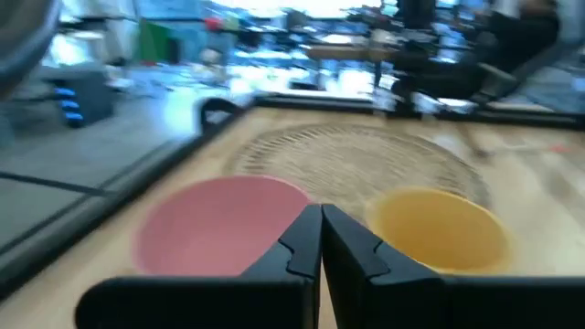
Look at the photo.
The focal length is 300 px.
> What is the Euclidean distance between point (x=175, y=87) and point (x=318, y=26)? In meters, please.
2.3
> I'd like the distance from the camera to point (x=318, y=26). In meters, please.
3.8
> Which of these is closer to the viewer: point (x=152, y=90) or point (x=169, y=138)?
point (x=169, y=138)
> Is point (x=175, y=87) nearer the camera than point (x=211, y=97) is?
Nope.
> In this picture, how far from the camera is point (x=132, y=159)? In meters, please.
2.4
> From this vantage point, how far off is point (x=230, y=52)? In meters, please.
4.5
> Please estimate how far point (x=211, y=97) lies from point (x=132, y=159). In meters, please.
2.1
